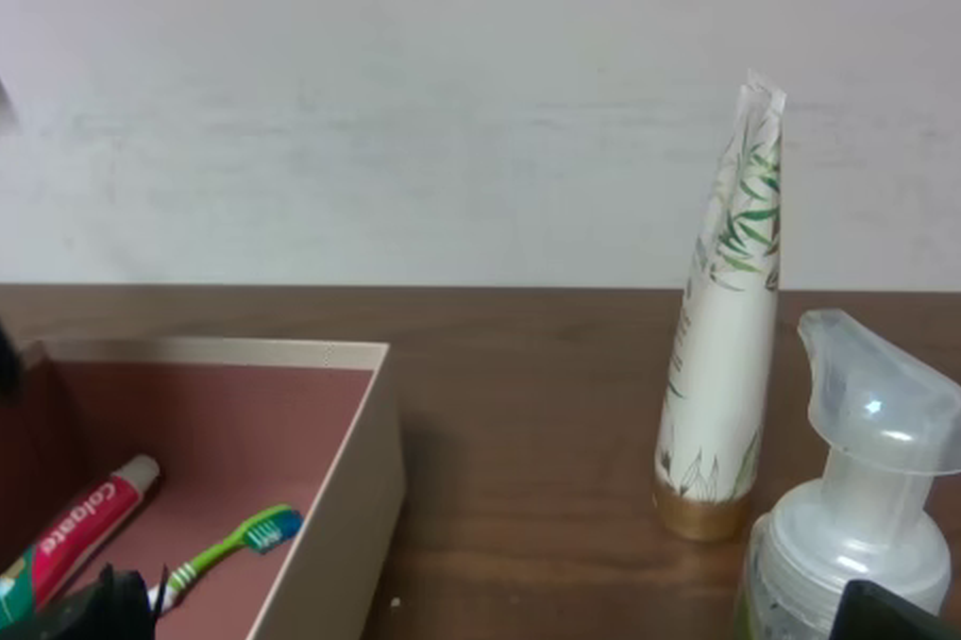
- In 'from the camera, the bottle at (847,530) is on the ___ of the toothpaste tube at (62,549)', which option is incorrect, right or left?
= left
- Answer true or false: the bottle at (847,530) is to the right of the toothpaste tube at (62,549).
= true
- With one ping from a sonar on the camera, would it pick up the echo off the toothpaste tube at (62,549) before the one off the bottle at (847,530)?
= no
